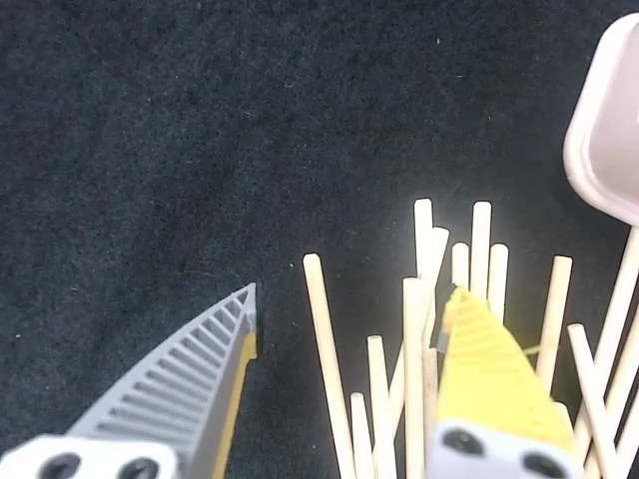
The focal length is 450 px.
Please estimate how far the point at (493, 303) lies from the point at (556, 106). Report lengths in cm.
about 7 centimetres
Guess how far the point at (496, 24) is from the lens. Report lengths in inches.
about 6 inches
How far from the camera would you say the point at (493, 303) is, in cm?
about 16 centimetres
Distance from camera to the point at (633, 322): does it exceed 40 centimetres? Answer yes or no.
no
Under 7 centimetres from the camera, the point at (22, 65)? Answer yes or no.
no
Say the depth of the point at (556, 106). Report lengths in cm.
about 16 centimetres
